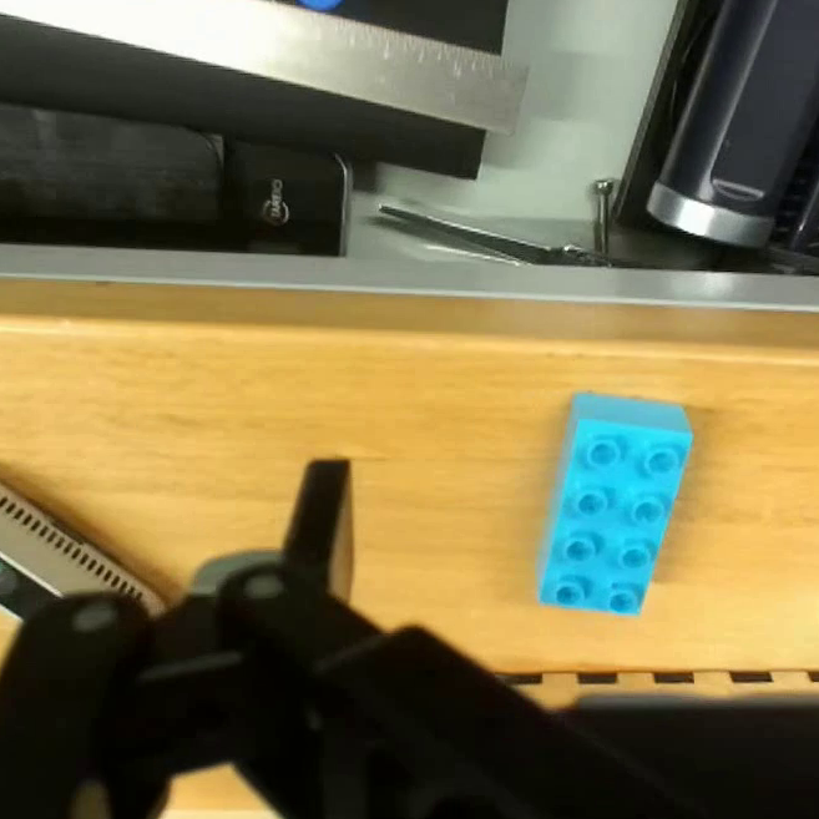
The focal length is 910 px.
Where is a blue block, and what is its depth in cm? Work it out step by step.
Position in the image: (626, 446)
Edges: (554, 492), (670, 517)
Size in pixels = sqrt((670 - 554)^2 + (517 - 492)^2) = 119 px
Real size ≈ 3.3 cm
Distance = focal length * real size / size in pixels = 910 * 3.3 / 119 = 25.2 cm
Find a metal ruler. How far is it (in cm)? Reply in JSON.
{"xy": [293, 45], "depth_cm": 32.9}
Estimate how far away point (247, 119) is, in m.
0.347
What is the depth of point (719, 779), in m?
0.085
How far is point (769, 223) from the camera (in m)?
0.336
